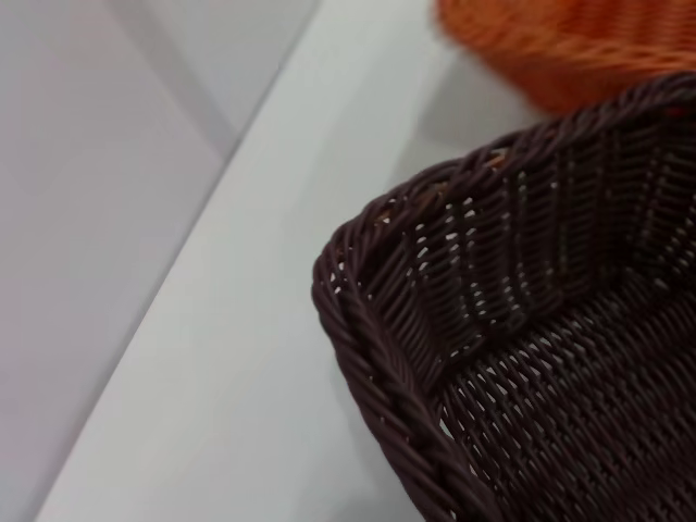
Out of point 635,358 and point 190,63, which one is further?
point 190,63

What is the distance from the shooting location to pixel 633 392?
1.096ft

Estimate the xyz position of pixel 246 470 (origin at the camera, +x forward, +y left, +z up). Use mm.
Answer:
(411, 58, -128)

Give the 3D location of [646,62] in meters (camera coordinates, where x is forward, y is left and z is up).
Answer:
(0.311, -0.142, 0.094)

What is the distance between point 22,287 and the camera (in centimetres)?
43.7

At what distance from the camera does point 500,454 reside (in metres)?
0.34

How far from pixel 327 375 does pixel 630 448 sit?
0.594 ft

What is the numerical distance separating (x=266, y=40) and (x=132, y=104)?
141mm

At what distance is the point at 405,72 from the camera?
52.5cm

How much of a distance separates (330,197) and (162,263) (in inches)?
6.07

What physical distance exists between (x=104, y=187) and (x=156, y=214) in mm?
59

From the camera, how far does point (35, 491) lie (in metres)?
0.47

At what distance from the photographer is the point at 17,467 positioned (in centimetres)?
45.9

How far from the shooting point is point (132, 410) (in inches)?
18.76

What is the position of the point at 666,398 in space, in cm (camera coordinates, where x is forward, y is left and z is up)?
(32.8, -15.9, -6.6)

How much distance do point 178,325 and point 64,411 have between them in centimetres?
10.1

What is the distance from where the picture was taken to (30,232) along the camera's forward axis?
0.43 meters

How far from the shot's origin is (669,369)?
335 millimetres

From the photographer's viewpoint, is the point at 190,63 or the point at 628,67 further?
the point at 190,63

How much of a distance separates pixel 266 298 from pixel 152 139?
0.15 m

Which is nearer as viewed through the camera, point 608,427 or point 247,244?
point 608,427
